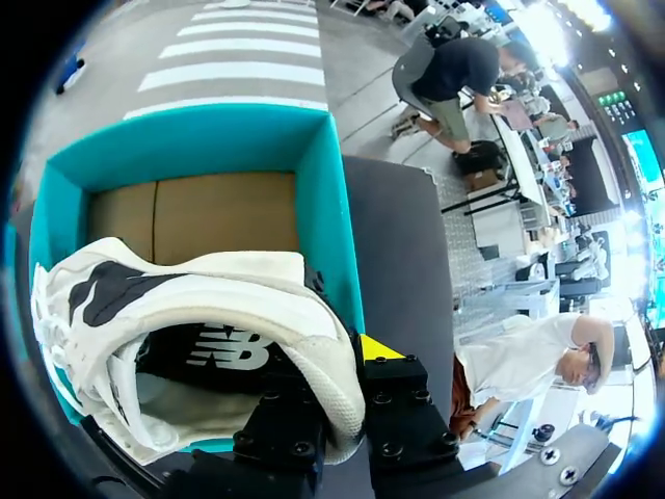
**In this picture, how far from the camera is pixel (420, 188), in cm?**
42.9 cm

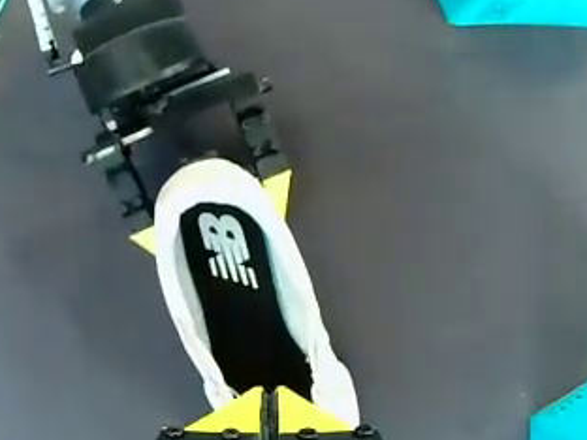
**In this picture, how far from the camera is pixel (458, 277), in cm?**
32.9 cm

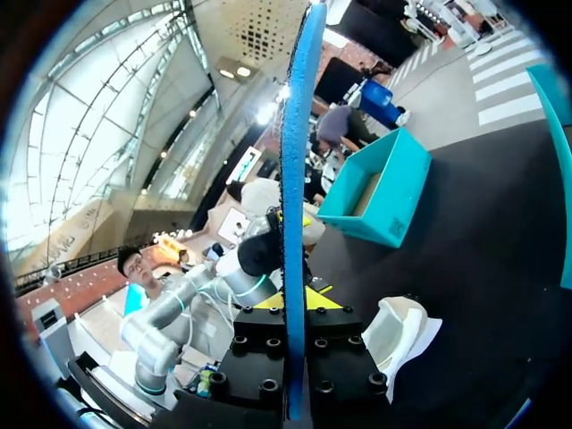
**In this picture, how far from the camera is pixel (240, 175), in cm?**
651.3 cm

